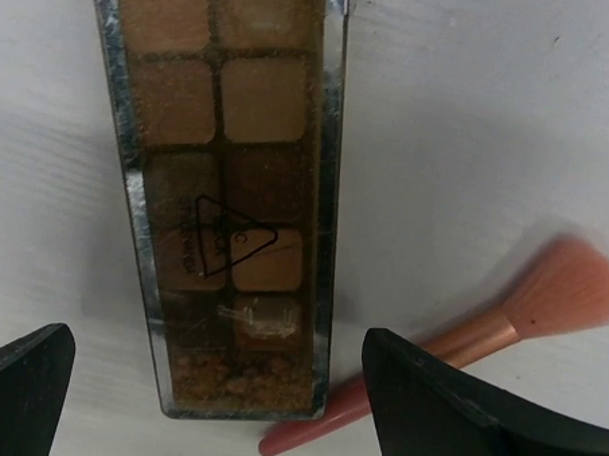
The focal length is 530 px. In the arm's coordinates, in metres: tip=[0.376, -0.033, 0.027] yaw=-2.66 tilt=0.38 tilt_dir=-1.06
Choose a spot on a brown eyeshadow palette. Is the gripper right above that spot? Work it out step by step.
Brown eyeshadow palette: at (222, 35)
Going straight down, the gripper lands at: (217, 332)
Gap right in the picture ~ 0.002 m
Gap up in the picture ~ 0.079 m
Picture right, in the arm's axes = (cos(yaw), sin(yaw)) = (cos(-2.66), sin(-2.66)) = (-0.886, -0.463)
Picture up, in the arm's axes = (-sin(yaw), cos(yaw)) = (0.463, -0.886)
Move = gap right * picture right + gap up * picture up = 0.002 * (-0.886, -0.463) + 0.079 * (0.463, -0.886) = (0.035, -0.071) m
Target = tip + move = (0.376, -0.033) + (0.035, -0.071) = (0.411, -0.104) m
Distance to move = sqrt(0.035**2 + (-0.071)**2) = 0.079 m
Lined up (within 0.02 m)? 0.079 >= 0.02, so no
